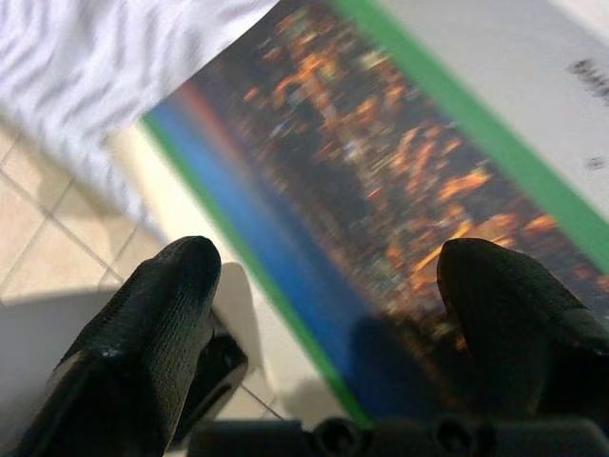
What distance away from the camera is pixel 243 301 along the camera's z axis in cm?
12.0

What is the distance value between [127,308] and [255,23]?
0.347 feet

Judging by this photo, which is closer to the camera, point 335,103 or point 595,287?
point 595,287

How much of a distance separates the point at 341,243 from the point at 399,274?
18 mm

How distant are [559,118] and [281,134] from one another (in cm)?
7.6

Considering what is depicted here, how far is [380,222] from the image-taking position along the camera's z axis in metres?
0.109

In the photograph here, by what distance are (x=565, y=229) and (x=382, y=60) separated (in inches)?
2.69

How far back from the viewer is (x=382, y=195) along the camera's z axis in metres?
0.110

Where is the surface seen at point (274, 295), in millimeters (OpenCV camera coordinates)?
(-9, 21, 116)

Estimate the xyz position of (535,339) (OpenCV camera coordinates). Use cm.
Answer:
(3.9, 2.0, 6.6)

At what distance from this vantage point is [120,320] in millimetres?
63

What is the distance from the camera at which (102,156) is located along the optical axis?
149mm

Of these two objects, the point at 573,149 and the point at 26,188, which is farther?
the point at 26,188

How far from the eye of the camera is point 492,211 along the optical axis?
10.2cm

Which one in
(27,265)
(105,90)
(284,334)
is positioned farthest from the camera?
(27,265)

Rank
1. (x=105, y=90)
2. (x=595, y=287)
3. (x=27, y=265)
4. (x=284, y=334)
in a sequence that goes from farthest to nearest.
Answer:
(x=27, y=265), (x=105, y=90), (x=284, y=334), (x=595, y=287)

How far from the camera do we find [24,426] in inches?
1.98

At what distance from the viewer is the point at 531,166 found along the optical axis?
10.1cm

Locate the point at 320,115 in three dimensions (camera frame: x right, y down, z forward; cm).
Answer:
(0.5, -3.4, 11.8)

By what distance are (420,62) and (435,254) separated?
5.6 cm

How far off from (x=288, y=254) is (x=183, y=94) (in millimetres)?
69

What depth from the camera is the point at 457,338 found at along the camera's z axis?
0.099 metres
